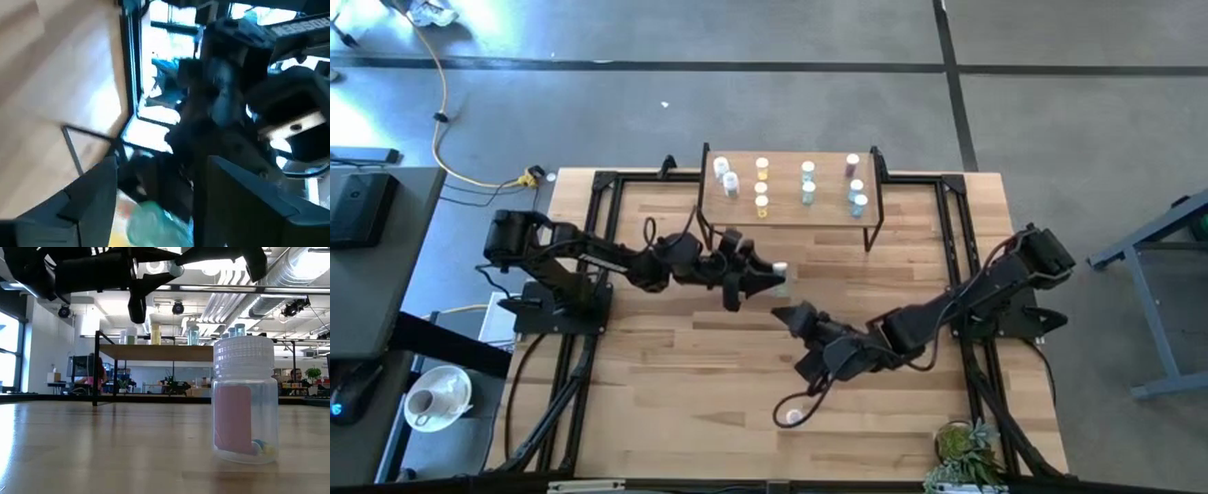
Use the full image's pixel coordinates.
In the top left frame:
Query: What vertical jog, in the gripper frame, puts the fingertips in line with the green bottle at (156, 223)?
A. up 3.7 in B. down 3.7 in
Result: B
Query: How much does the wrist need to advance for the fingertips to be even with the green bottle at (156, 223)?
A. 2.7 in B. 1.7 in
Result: A
